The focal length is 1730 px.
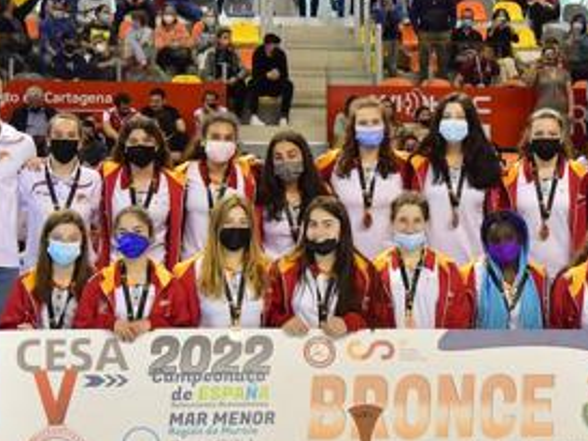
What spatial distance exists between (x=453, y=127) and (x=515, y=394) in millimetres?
1615

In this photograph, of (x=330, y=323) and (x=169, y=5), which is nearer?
(x=330, y=323)

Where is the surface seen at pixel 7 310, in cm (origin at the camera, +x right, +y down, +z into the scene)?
(-147, 47, 899)

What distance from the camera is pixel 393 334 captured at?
28.5ft

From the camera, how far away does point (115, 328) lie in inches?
339

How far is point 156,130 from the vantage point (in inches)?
385

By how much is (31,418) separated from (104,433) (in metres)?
0.36

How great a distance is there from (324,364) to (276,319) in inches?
15.9

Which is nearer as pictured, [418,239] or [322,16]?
[418,239]

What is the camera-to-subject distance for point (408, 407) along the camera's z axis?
8.66 metres

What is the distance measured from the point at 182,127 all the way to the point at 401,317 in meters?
10.3

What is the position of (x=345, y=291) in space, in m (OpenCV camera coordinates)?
(0.26, 0.36, 8.74)

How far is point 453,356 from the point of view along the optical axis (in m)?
8.68

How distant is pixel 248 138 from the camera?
21.2 m

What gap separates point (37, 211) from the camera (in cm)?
964

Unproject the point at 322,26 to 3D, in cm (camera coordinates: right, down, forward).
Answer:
(40, -275, 2451)

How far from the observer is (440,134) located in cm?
958

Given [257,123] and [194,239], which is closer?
[194,239]

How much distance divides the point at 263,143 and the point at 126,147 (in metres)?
11.6

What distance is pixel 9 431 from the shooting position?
852 centimetres

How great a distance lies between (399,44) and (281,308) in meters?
13.6
